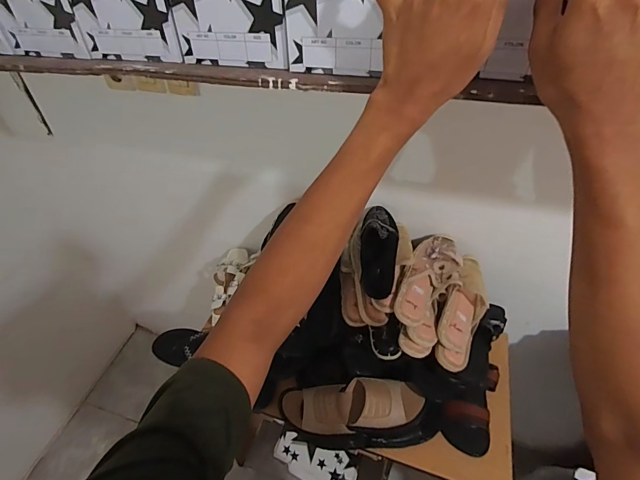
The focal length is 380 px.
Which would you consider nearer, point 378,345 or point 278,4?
point 278,4

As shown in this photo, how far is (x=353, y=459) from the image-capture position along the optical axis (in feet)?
4.124

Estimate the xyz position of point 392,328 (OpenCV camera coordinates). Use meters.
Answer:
(0.150, 0.187, 0.807)

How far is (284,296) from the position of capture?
0.354m

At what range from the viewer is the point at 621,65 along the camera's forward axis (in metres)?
0.279

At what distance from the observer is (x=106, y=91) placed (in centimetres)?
147.4

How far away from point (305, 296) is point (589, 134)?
10.29 inches

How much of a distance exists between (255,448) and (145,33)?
1.560 meters

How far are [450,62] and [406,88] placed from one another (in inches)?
1.52

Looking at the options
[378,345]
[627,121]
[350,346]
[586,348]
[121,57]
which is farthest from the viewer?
[350,346]

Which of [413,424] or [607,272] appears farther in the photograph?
[413,424]

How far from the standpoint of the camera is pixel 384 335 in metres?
0.804

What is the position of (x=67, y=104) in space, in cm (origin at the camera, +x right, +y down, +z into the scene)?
(-95.4, -50.9, 135.4)

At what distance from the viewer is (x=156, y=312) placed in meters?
2.033

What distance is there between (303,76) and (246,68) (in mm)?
82

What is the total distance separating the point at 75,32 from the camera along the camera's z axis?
0.503m

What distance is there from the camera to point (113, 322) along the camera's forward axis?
1.899 metres

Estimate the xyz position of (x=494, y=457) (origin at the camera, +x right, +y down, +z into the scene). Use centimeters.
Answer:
(36.7, 46.1, 82.2)

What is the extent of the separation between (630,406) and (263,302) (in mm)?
298

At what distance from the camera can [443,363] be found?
2.510 ft

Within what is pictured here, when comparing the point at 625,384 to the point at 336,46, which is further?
the point at 336,46

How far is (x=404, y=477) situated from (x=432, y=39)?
1.575 metres

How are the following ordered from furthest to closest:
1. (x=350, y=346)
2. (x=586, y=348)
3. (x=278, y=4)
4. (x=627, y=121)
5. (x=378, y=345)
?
(x=350, y=346) → (x=378, y=345) → (x=278, y=4) → (x=586, y=348) → (x=627, y=121)
